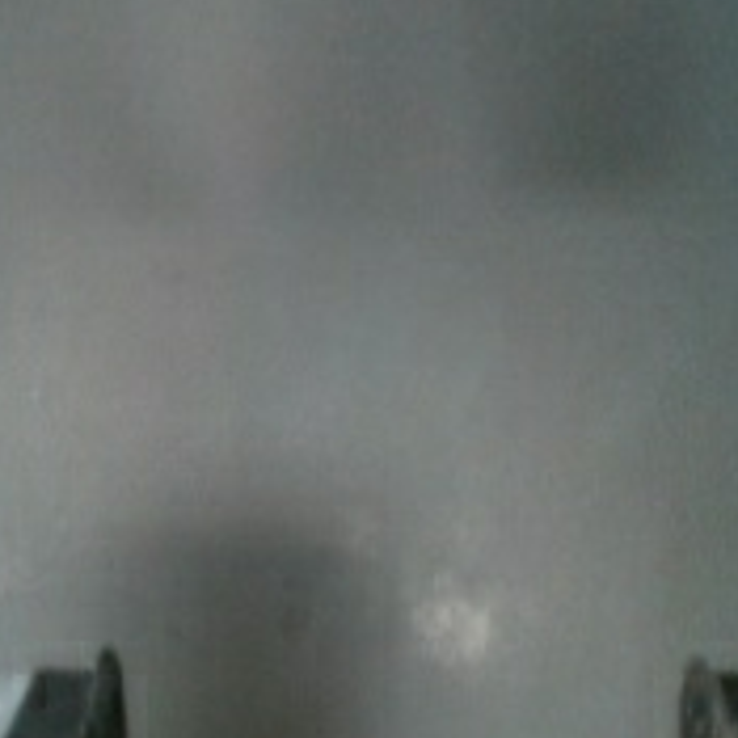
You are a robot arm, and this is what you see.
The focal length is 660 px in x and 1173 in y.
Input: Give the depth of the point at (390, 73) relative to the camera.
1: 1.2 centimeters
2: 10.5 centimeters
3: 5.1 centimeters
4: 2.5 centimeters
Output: 2
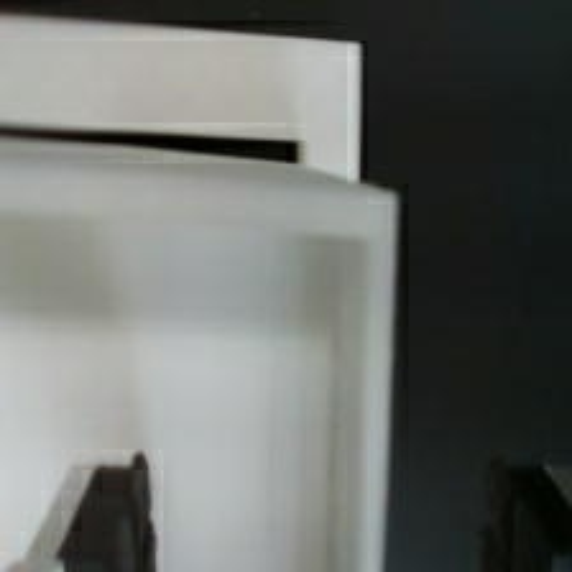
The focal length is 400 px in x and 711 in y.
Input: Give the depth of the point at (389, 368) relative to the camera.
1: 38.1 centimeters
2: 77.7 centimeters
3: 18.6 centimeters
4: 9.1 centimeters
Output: 3
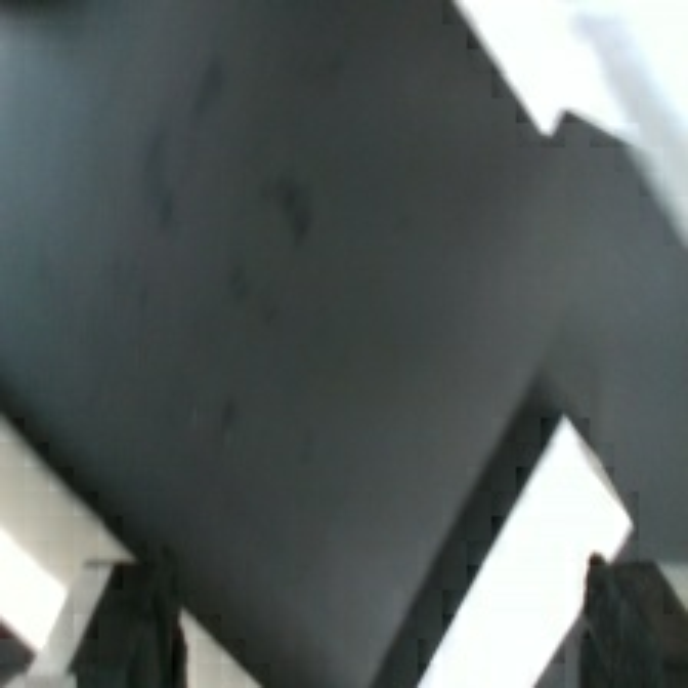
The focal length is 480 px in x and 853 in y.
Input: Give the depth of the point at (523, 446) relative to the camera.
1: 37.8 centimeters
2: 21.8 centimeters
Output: 2
